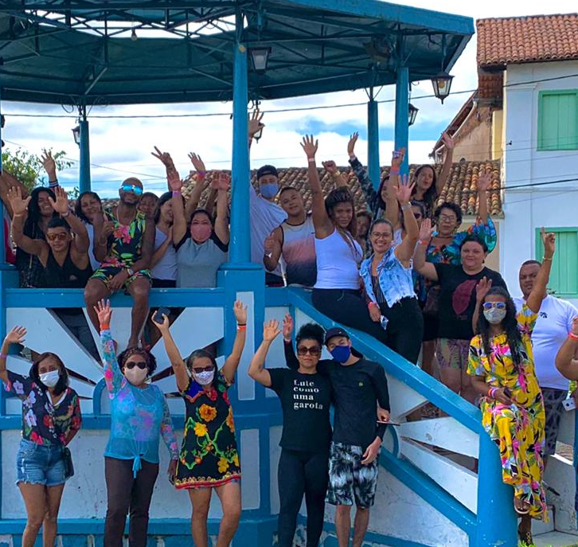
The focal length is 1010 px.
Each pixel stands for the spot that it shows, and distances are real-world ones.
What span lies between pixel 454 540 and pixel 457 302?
197 centimetres

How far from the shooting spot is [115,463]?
6963mm

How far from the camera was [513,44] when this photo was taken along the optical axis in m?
26.9

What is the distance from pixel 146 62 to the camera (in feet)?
37.3

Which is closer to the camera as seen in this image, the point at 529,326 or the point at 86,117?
the point at 529,326

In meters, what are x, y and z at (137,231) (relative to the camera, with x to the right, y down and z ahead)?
(-1.17, -0.33, 7.81)

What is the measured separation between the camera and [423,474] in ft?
23.4

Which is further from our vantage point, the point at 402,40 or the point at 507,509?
the point at 402,40

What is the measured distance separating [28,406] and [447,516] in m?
3.00

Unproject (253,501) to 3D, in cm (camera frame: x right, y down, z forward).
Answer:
(-27, 175, 770)

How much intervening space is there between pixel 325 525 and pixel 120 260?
2.55 metres

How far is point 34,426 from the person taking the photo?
6957 mm

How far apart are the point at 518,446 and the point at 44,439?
3.21 meters

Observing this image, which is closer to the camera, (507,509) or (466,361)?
(507,509)

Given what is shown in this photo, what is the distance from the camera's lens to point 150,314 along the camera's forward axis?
7741 millimetres

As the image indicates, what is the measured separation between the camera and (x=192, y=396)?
7.02 metres

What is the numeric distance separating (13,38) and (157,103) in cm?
364

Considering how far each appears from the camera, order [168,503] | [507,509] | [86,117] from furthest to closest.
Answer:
1. [86,117]
2. [168,503]
3. [507,509]

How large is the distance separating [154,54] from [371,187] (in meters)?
3.45

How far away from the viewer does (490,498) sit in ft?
21.4

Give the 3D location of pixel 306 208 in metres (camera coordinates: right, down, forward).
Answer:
(0.16, -0.59, 9.27)

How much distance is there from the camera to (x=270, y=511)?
7.76 meters

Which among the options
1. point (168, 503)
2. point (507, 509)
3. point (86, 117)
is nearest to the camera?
point (507, 509)
